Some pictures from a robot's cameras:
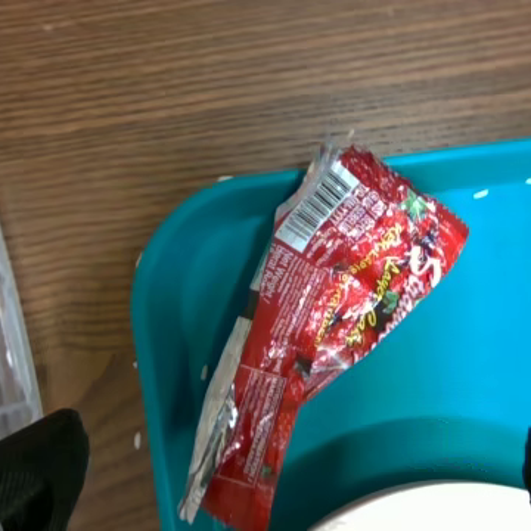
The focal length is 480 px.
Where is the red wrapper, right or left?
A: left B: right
B: right
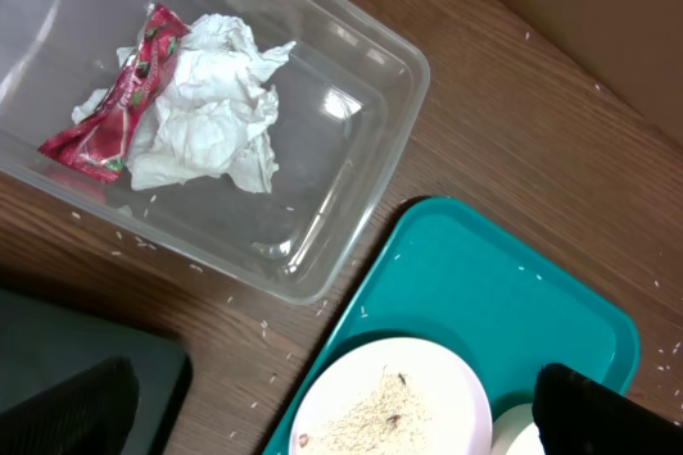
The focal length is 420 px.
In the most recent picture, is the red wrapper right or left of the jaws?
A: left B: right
A: left
